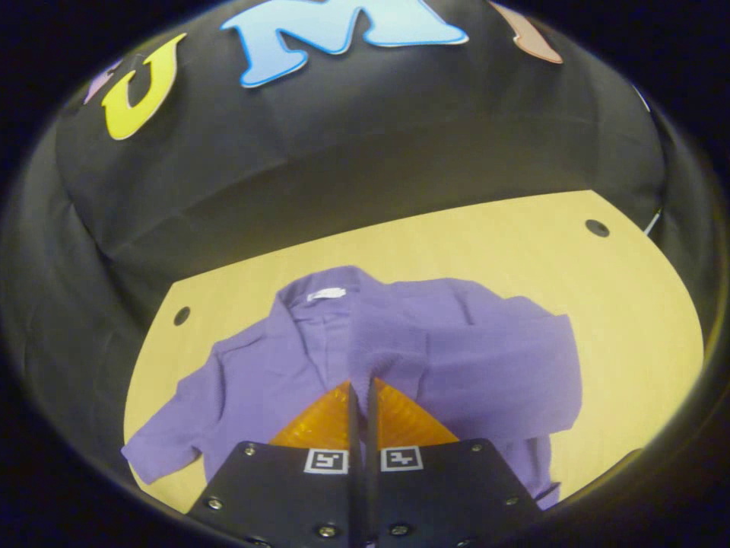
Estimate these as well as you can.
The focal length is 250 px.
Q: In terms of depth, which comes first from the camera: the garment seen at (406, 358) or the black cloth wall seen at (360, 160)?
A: The garment is in front.
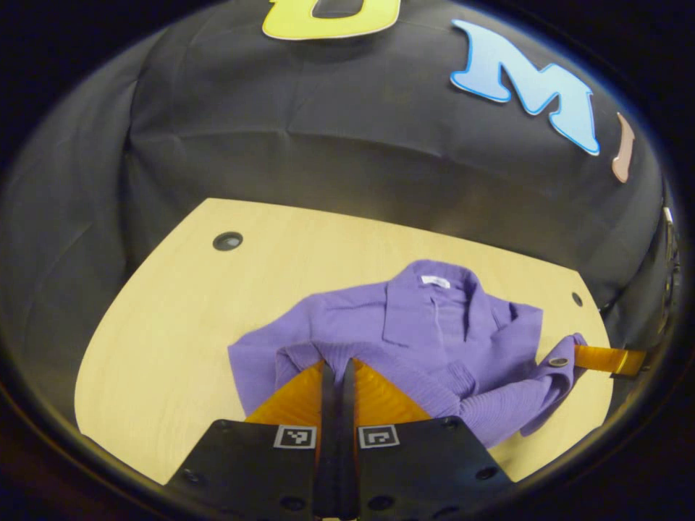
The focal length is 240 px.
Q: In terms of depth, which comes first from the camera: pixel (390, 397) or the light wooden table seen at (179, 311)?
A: Pixel (390, 397) is in front.
